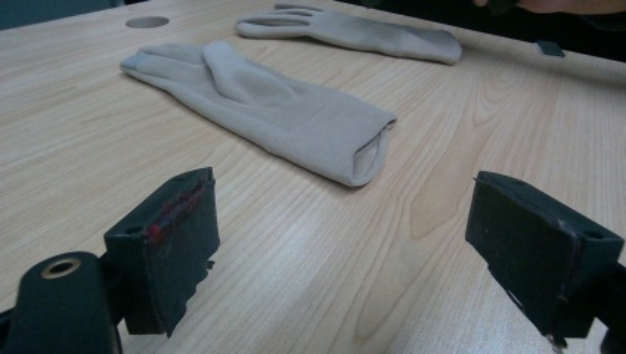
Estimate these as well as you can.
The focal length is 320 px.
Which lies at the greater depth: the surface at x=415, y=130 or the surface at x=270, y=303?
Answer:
My answer is the surface at x=415, y=130.
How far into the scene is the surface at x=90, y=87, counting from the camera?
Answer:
Approximately 259 millimeters.
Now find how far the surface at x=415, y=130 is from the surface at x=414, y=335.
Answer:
That's roughly 148 millimeters.
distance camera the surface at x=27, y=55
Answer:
I'd say 302 millimeters.
